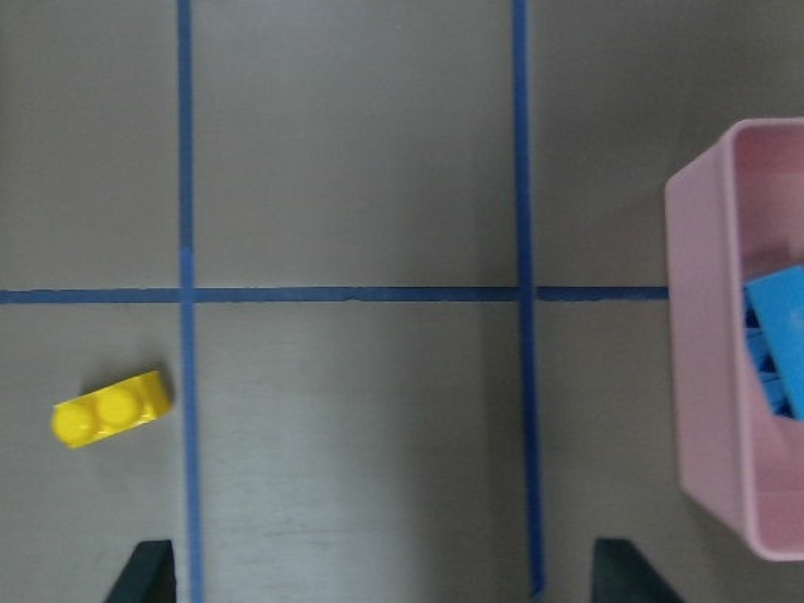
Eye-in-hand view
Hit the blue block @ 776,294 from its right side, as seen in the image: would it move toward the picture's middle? yes
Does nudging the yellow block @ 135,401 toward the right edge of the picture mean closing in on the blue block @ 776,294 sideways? yes
